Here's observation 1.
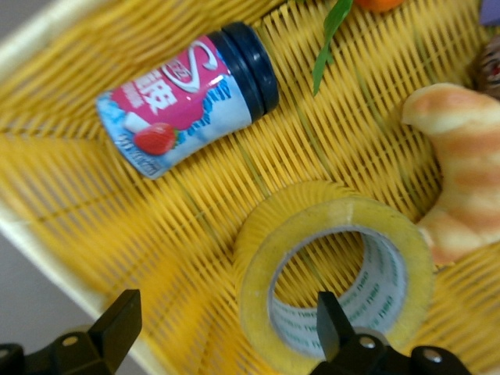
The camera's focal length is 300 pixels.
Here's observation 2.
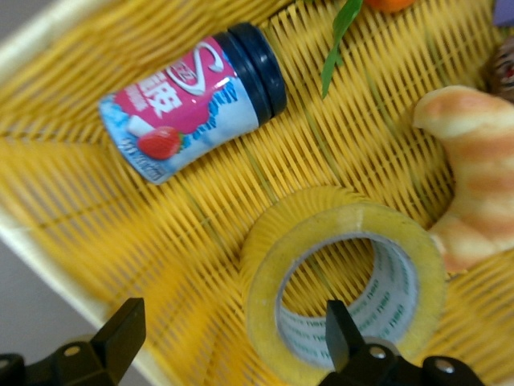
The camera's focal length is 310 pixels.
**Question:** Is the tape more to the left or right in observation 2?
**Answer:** right

